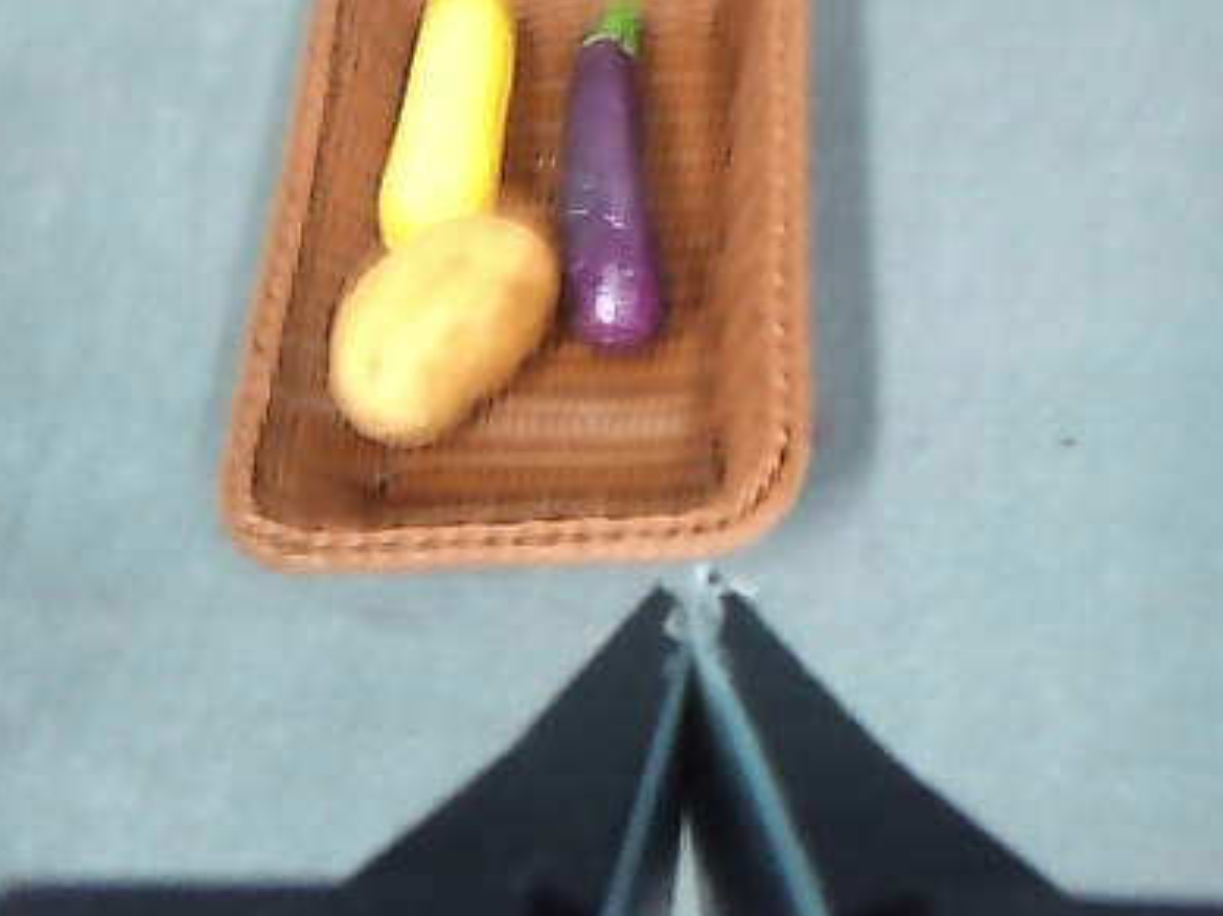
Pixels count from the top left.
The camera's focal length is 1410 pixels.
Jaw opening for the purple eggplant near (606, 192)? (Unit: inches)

1.2 in

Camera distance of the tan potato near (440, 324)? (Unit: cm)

47.1 cm

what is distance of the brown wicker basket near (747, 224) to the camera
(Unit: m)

0.504 m

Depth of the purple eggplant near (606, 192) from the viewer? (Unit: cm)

50.6 cm

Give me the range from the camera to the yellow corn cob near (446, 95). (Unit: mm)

538 mm

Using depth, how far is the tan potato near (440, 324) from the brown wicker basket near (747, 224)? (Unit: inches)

4.5 in

